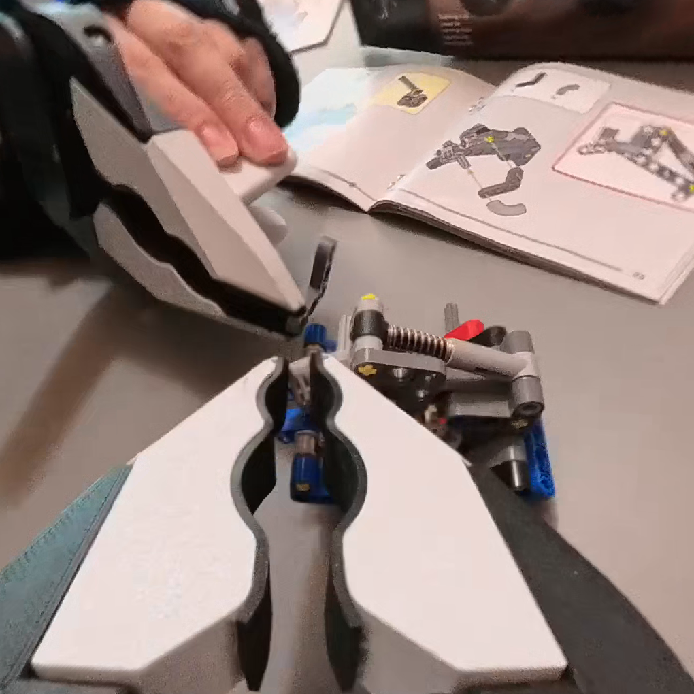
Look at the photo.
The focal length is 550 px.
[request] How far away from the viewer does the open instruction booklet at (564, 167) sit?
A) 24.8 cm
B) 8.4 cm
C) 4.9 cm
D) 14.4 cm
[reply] A
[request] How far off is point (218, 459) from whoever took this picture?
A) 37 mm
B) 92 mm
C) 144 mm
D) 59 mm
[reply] B
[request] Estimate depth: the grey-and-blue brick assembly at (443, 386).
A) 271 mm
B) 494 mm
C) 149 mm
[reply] C
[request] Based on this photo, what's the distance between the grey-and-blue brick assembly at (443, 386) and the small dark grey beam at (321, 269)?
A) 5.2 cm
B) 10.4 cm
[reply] A
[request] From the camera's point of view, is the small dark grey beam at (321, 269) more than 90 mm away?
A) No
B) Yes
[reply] B
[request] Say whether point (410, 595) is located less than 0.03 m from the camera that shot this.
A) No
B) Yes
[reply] A
